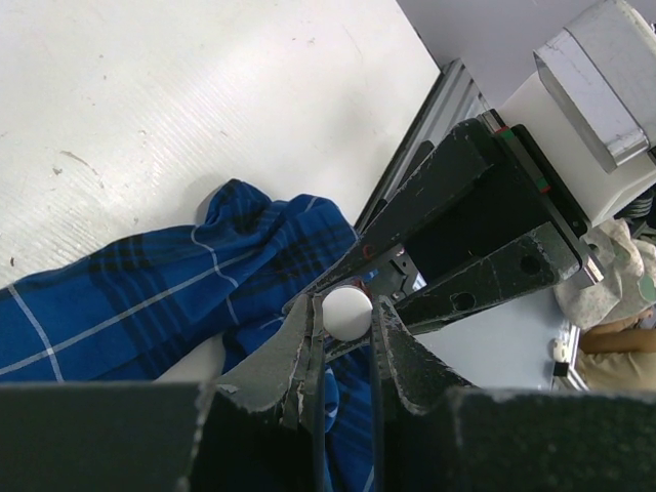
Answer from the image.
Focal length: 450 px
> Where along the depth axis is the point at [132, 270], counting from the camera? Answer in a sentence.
The camera is 30.7 cm from the point at [132, 270].
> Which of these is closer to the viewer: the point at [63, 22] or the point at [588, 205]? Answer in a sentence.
The point at [588, 205] sits closer.
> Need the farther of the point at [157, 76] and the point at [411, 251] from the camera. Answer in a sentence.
The point at [157, 76] is the more distant one.
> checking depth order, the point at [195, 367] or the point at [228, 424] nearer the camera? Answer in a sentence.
I'd say the point at [228, 424].
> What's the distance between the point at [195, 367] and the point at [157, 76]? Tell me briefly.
roughly 24.2 cm
